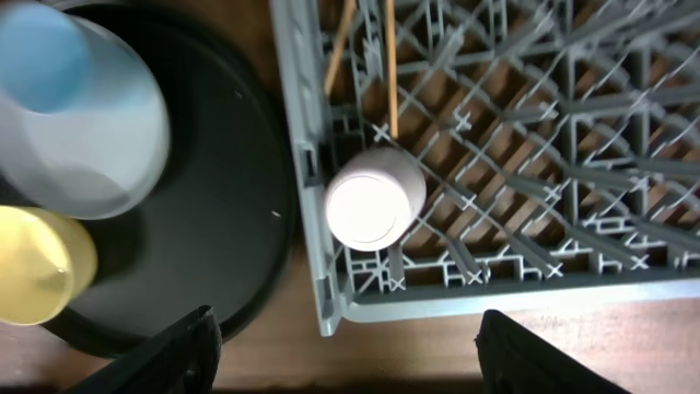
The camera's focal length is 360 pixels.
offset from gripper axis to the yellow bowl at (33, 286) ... 337 millimetres left, 173 millimetres down.
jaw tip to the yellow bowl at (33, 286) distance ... 442 millimetres.
